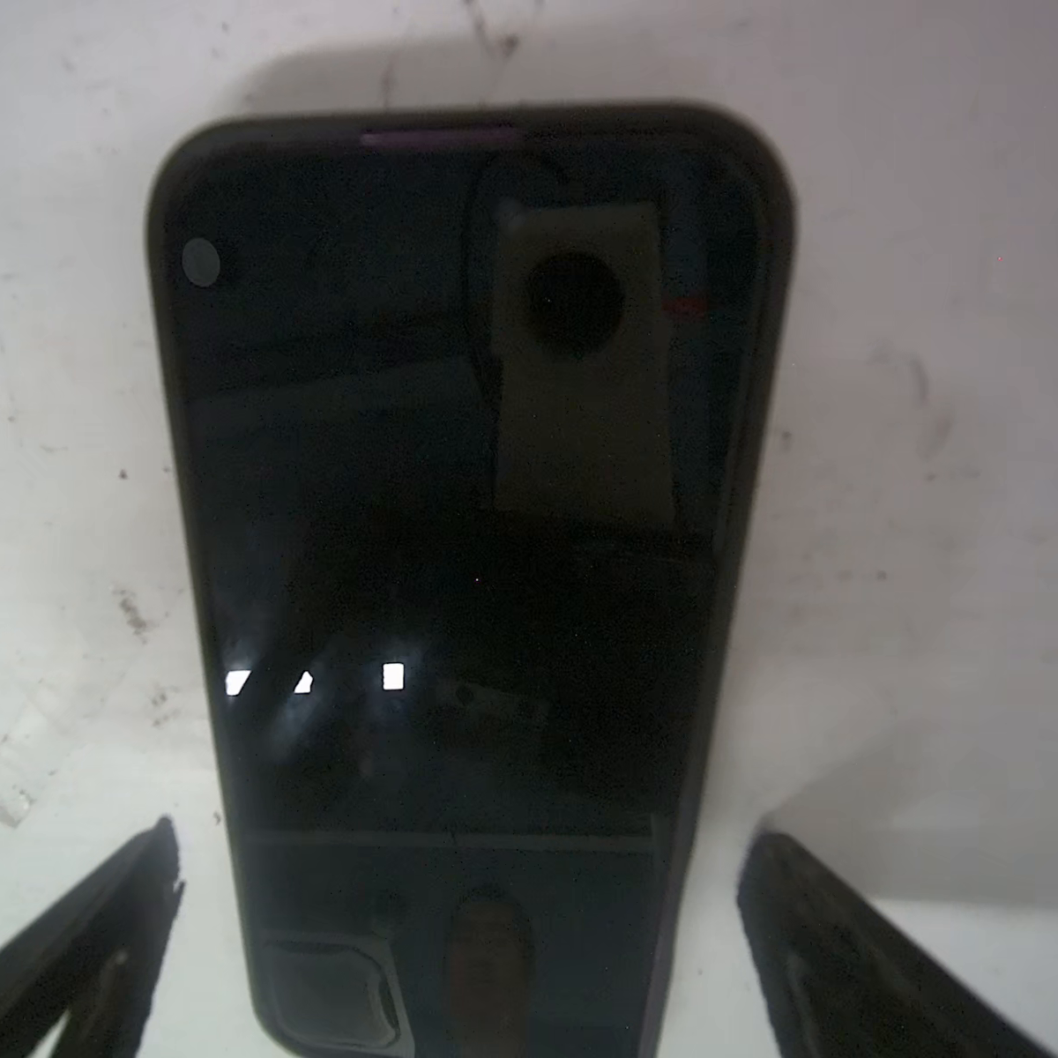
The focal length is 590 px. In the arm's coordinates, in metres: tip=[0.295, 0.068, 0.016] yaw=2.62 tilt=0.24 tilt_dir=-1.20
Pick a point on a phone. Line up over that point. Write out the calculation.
Phone: at (451, 868)
Where the gripper would land: (450, 852)
Error right in the picture ≈ 0.001 m
Error up in the picture ≈ -0.003 m
Picture right, in the arm's axes = (cos(yaw), sin(yaw)) = (cos(2.62), sin(2.62)) = (-0.867, 0.498)
Picture up, in the arm's axes = (-sin(yaw), cos(yaw)) = (-0.498, -0.867)
Move = error right · picture right + error up · picture up = 0.001 · (-0.867, 0.498) + (-0.003) · (-0.498, -0.867) = (0.001, 0.003) m
New position = tip + move = (0.295, 0.068) + (0.001, 0.003) = (0.296, 0.071) m
Length of the move = √(0.001² + 0.003²) = 0.003 m
Already lined up (within 0.02 m)? 0.003 < 0.02, so yes
